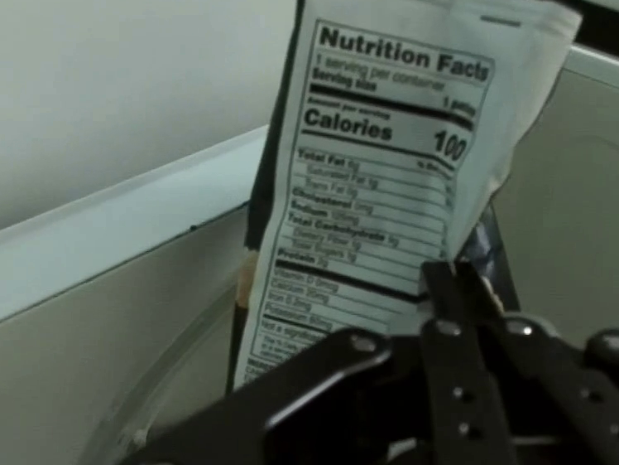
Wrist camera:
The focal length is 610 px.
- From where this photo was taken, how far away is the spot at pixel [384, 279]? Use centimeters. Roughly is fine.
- 17 cm
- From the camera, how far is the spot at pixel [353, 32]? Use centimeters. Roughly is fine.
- 14 cm
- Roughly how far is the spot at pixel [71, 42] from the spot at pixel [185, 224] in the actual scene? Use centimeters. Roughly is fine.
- 7 cm
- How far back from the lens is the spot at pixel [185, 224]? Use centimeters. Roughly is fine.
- 21 cm
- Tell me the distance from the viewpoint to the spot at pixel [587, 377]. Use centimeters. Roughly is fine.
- 10 cm
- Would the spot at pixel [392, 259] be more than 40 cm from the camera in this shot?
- nope
